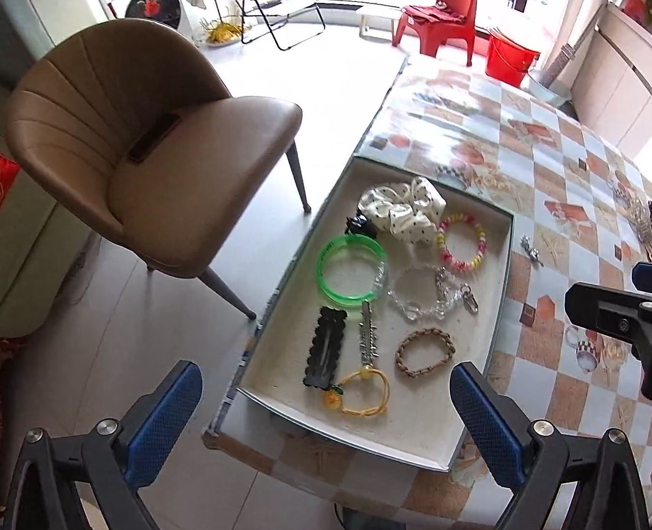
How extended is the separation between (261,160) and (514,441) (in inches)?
24.35

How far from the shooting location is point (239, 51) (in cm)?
165.0

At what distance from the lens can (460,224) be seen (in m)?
0.341

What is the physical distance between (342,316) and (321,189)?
0.862 meters

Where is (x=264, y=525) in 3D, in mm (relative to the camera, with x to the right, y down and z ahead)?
(-184, 776, 635)

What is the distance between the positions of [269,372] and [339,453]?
10.8cm

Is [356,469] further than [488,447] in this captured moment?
Yes

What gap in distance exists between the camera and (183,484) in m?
0.689

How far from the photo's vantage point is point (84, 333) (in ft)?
2.969

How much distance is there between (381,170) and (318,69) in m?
1.485

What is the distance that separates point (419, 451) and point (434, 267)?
196mm

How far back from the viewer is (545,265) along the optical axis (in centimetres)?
31.9

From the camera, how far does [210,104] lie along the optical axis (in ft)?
2.214

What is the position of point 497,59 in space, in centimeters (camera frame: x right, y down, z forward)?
(99.9, -121.7, 124.4)

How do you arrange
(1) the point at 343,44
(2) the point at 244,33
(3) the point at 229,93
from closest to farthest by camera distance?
(3) the point at 229,93, (1) the point at 343,44, (2) the point at 244,33

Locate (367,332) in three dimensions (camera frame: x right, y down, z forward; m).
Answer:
(0.041, 0.066, 0.289)

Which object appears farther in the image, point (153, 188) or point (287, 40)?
point (287, 40)

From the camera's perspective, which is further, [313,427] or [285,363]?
[285,363]

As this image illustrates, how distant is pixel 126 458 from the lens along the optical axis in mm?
54

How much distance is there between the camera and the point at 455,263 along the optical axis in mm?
315

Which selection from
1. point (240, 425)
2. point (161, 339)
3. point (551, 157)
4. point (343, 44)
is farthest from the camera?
point (343, 44)

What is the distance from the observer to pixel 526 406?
9.94 inches

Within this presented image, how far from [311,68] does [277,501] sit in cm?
198.8
